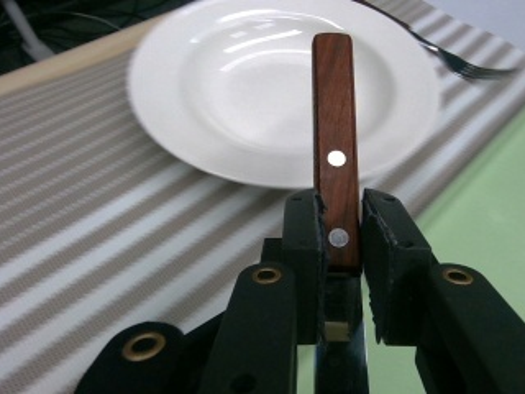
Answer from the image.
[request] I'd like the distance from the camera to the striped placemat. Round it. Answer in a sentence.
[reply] Looking through the camera, the striped placemat is about 8 in away.
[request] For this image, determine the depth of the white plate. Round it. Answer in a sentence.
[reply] The distance from the camera to the white plate is 11 in.
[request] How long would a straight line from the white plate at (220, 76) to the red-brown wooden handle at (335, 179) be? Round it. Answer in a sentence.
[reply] The distance from the white plate at (220, 76) to the red-brown wooden handle at (335, 179) is 8 in.
